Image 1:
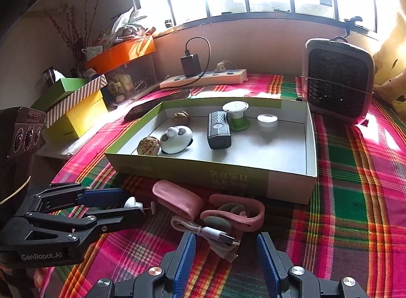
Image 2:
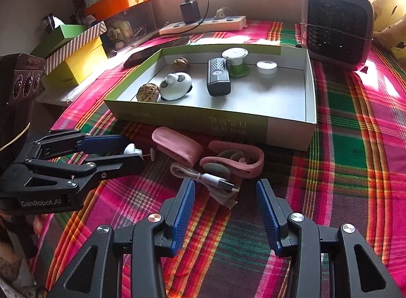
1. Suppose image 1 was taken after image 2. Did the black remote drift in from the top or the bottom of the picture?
The top.
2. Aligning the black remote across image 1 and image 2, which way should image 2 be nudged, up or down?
Down.
